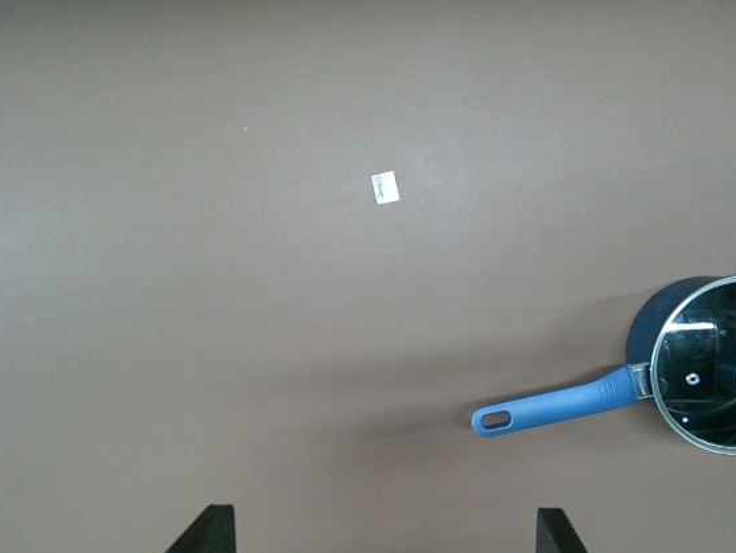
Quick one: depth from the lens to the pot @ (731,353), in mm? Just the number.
470
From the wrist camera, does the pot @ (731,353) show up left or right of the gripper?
right
